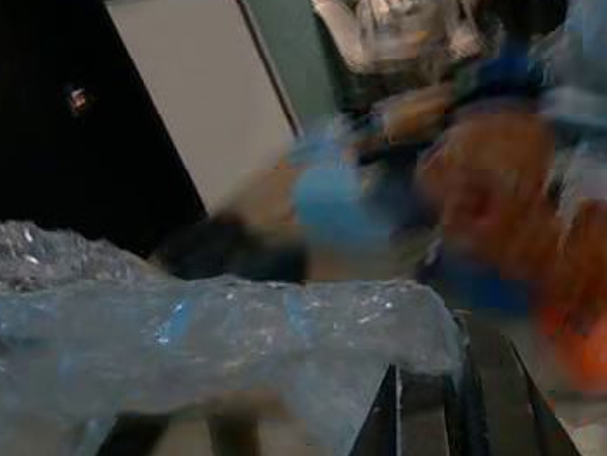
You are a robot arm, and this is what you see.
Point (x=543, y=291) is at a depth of 0.313 meters.
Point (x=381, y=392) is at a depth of 0.088 meters.
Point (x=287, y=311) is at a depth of 0.116 meters.
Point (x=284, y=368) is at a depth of 0.111 meters.
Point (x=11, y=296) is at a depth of 0.143 meters.
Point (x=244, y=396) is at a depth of 0.115 meters.
